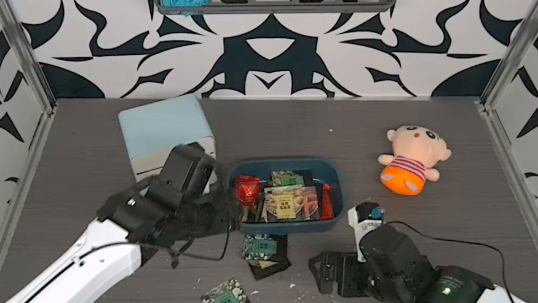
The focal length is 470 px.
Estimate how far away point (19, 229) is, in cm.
99.8
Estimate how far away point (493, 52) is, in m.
1.150
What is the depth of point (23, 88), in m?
1.193
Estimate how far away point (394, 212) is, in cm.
102.4
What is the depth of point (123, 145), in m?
0.939
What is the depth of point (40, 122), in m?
1.247
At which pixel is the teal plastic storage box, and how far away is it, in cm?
(269, 194), 97.5 cm
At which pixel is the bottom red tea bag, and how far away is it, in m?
(326, 214), 0.988 m
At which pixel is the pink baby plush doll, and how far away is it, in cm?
(417, 150), 102.5 cm
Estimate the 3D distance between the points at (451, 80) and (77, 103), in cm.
99.2
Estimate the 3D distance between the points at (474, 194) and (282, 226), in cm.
44.5
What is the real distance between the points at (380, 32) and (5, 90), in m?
0.887
